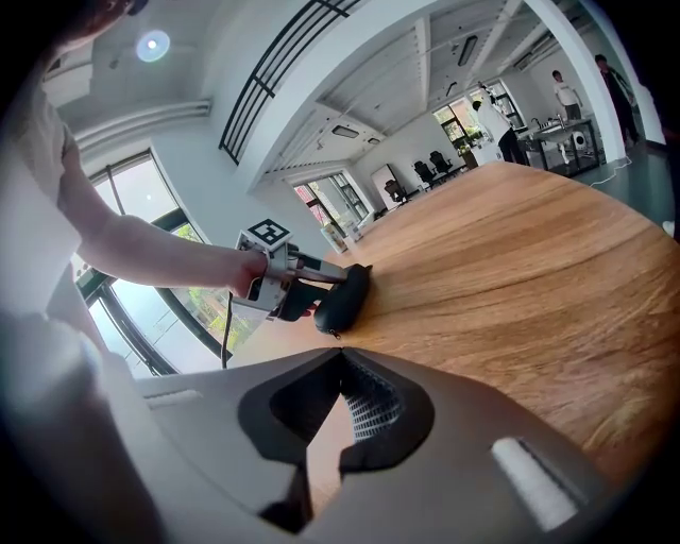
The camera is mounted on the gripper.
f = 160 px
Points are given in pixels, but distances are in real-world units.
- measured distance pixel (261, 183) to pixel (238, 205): 0.8 m.
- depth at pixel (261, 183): 2.9 m.
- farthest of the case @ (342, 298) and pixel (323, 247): Pixel (323, 247).
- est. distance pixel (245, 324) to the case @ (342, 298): 3.0 m.
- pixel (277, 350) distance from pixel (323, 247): 3.3 m.
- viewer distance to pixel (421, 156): 4.3 m.
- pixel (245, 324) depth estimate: 2.5 m.
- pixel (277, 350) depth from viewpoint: 0.3 m.
